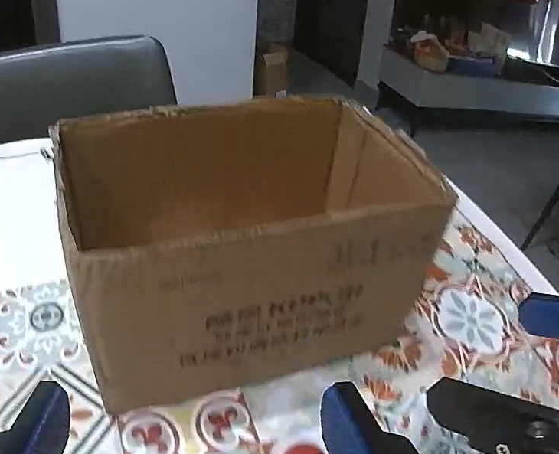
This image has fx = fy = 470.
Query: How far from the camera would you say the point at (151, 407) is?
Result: roughly 30.3 centimeters
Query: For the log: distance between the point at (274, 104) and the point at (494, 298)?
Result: roughly 28.9 centimeters
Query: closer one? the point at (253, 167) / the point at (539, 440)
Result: the point at (539, 440)
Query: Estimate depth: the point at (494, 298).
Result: roughly 44.3 centimeters
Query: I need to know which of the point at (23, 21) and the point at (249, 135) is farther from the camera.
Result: the point at (23, 21)
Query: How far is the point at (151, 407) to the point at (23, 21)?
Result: roughly 130.0 centimeters
